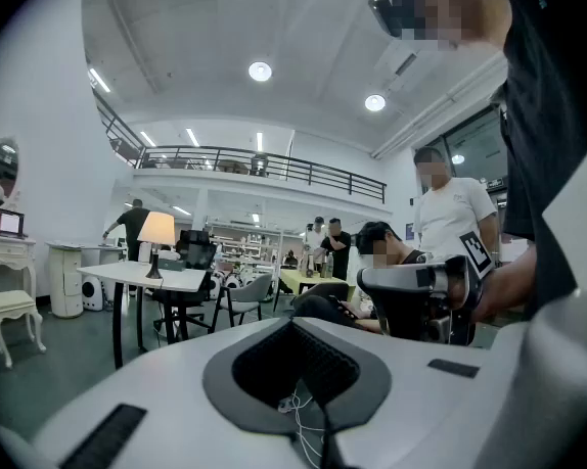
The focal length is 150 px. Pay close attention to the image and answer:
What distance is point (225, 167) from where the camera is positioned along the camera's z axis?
388.7 centimetres

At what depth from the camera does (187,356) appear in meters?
0.051

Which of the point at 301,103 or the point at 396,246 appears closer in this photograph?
the point at 396,246

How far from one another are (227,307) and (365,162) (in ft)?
18.265

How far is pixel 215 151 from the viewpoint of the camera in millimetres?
3916

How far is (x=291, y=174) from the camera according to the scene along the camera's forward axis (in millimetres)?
4183

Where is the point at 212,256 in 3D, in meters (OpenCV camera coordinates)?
(-0.989, 0.267, 1.735)

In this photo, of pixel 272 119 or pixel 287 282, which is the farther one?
pixel 272 119

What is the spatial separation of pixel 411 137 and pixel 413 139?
0.319ft

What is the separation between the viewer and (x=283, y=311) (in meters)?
2.543

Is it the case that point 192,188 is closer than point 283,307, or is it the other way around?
point 283,307

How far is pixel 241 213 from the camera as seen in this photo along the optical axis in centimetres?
485.6

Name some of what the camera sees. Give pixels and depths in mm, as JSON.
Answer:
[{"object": "lit table lamp", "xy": [156, 234], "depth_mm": 644}]

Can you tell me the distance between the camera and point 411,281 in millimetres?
145

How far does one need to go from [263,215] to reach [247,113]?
3267mm

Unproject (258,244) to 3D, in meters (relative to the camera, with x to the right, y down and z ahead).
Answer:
(-0.867, 0.248, 3.729)

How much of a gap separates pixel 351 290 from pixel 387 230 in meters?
0.965

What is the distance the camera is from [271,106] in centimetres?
391.7
